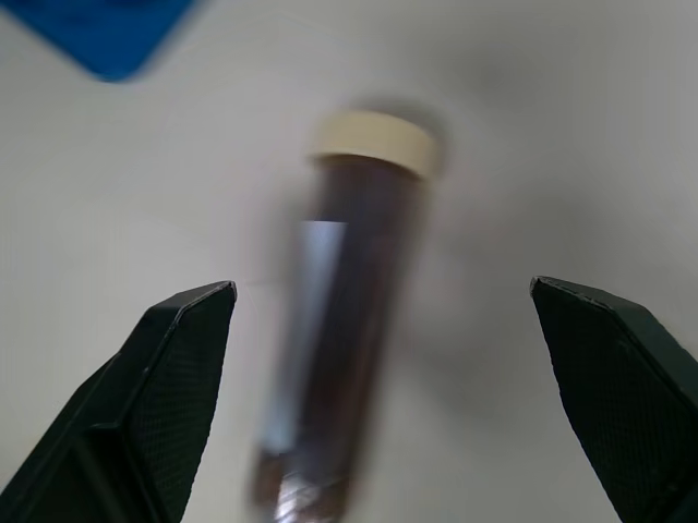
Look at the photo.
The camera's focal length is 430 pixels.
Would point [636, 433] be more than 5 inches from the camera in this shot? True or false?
False
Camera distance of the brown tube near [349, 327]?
4.6 inches
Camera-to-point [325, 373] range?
4.6 inches
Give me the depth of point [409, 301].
5.1 inches
